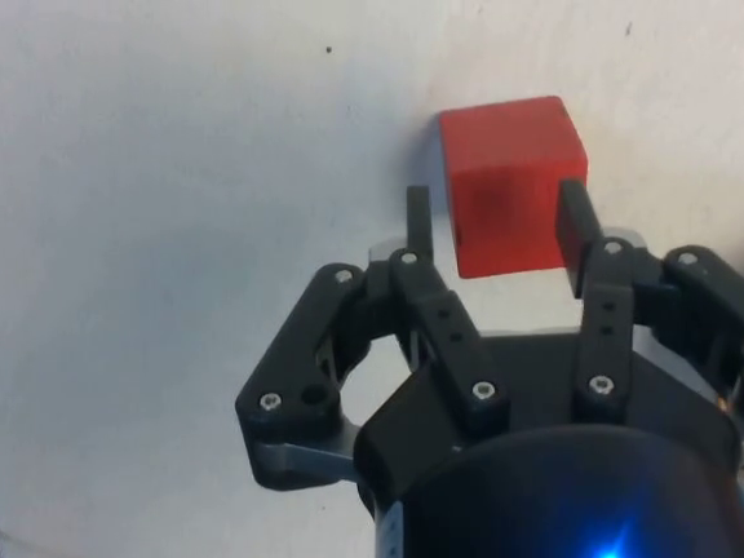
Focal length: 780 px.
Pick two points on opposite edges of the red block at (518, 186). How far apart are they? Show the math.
Real size ≈ 6.9 cm
Endpoints: (508, 102), (529, 270)
Size in the image = sqrt((529 - 508)^2 + (270 - 102)^2) = 169 px
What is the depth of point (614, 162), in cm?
33.8
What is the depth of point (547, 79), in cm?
31.4
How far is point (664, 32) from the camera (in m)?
0.303
